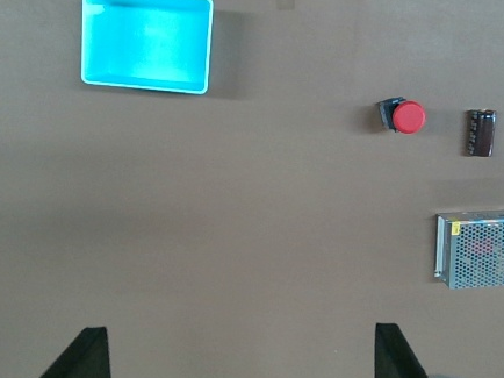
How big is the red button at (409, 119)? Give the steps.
True span ≈ 3.8 cm
Edges: (409, 100), (409, 133)
Span in the image = 133 - 100 = 33 px
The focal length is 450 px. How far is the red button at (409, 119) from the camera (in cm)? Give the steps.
Distance from the camera = focal length · true span / span in the image = 450 · 3.8 / 33 = 51.8 cm
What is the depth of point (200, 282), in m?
0.641
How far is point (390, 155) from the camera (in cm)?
61.6
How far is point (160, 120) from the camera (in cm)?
59.3
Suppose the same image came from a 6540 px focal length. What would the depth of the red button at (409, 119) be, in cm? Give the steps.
Distance from the camera = focal length · true span / span in the image = 6540 · 3.8 / 33 = 753.1 cm
